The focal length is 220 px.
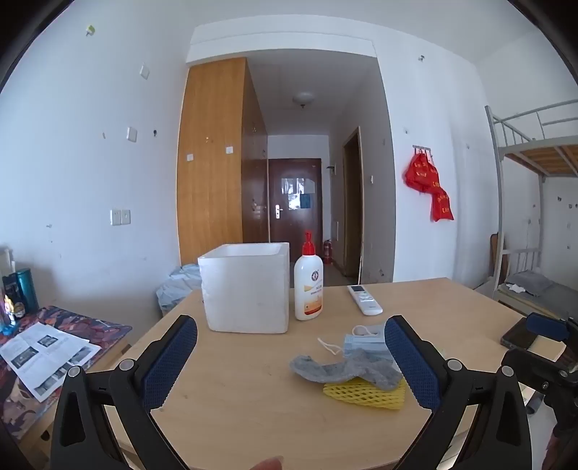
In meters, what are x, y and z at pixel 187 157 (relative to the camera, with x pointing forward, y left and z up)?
(1.663, 0.895, 0.820)

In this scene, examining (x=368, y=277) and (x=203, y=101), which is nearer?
(x=203, y=101)

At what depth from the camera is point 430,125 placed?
152.4 cm

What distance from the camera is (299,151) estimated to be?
13.312 feet

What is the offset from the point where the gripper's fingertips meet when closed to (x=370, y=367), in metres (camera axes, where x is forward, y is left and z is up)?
(0.120, -0.105, -0.117)

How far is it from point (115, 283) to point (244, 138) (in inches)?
61.00

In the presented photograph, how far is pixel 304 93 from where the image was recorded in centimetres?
235.3

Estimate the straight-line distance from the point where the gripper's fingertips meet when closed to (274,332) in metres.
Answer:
0.326

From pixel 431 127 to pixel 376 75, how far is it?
74.1 centimetres

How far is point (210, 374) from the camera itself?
0.299 m

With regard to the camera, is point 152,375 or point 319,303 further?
point 319,303

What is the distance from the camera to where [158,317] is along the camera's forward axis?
136.7 cm

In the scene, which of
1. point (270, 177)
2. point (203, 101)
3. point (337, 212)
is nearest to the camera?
point (203, 101)

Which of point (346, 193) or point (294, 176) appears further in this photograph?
point (294, 176)

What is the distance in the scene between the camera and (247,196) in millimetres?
2040

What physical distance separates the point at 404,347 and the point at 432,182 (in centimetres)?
191.4

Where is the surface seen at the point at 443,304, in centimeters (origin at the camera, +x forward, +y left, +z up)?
(49.2, -41.9, -14.5)

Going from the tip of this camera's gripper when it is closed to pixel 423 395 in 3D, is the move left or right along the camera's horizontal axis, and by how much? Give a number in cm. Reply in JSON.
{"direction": "right", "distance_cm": 5.3}

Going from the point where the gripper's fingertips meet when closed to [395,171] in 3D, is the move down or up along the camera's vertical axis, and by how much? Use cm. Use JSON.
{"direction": "up", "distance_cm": 70.0}

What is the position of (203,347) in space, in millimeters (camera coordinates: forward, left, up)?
(373, 166, -182)

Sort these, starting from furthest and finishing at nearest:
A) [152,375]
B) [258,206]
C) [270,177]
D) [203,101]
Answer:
[270,177], [258,206], [203,101], [152,375]

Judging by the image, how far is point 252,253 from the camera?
562mm

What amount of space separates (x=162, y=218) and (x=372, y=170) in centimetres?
202.0

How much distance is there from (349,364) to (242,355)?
0.190 metres

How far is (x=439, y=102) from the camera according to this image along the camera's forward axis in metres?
1.474

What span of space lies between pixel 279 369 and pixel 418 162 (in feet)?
6.158

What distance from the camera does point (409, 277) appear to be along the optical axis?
177.3 cm
